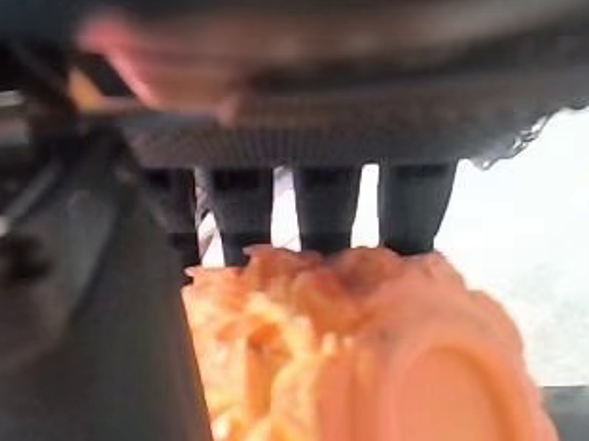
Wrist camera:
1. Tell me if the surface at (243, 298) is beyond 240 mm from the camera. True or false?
false
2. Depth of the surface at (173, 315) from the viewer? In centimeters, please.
5.9 cm
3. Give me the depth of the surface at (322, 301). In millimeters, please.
94 mm
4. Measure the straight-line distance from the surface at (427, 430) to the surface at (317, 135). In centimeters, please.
5.1 cm
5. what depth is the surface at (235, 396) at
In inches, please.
3.4 in
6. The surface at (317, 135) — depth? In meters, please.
0.063 m
